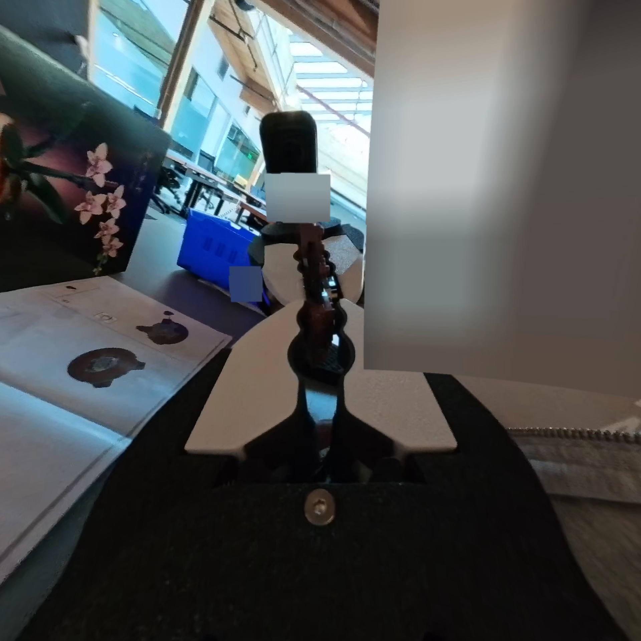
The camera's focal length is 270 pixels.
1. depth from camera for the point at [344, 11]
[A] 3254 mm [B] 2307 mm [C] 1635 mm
[A]
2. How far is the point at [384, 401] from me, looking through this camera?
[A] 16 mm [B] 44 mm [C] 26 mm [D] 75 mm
[D]
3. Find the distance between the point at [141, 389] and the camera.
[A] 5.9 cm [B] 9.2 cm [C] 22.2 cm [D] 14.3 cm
[C]
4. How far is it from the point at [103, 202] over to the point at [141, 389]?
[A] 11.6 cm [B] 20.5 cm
[B]
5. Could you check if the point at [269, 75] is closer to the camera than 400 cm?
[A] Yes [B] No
[B]
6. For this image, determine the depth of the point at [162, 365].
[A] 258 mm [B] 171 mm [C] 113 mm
[A]
